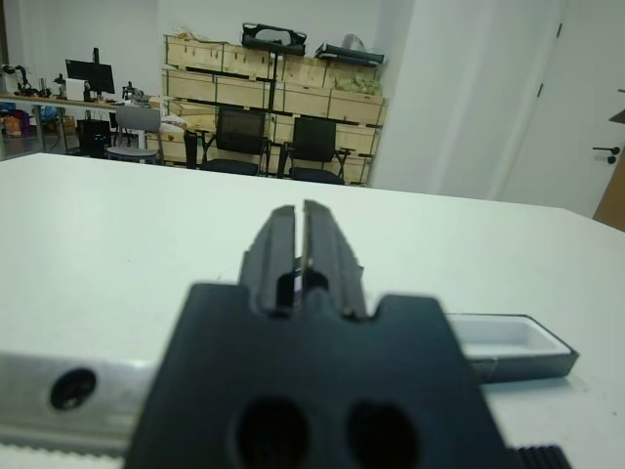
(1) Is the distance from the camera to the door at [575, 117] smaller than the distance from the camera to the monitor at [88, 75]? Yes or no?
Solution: Yes
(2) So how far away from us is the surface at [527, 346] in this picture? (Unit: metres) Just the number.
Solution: 0.229
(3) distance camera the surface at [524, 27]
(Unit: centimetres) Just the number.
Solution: 235.9
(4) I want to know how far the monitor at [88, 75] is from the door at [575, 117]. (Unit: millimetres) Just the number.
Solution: 4356
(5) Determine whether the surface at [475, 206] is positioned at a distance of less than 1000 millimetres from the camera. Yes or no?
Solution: Yes
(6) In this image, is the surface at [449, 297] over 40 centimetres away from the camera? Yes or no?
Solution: No
